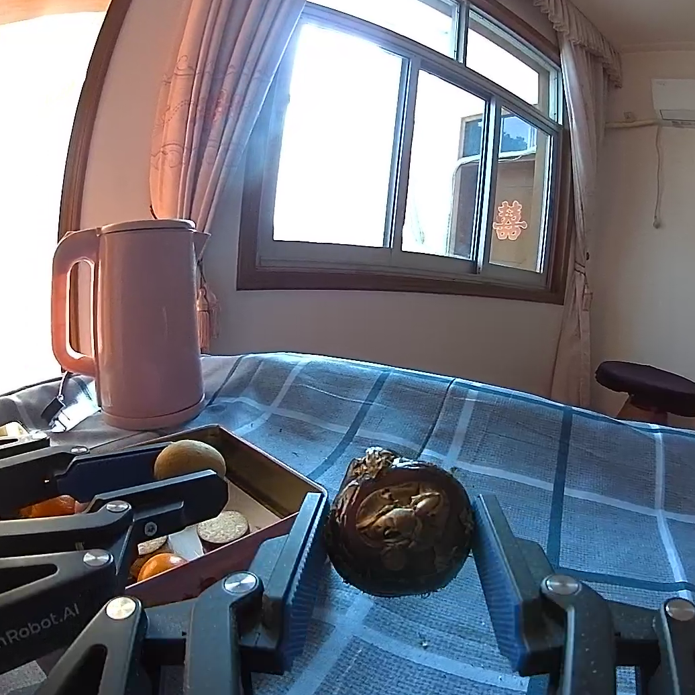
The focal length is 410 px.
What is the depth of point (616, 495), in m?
0.336
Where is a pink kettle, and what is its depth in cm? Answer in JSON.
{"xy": [144, 367], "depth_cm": 38.9}
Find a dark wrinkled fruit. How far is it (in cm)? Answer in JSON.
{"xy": [401, 518], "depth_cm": 10.2}
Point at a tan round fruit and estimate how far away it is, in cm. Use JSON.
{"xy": [182, 457], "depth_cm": 14.3}
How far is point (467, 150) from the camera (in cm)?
164.9
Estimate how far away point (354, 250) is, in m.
1.406
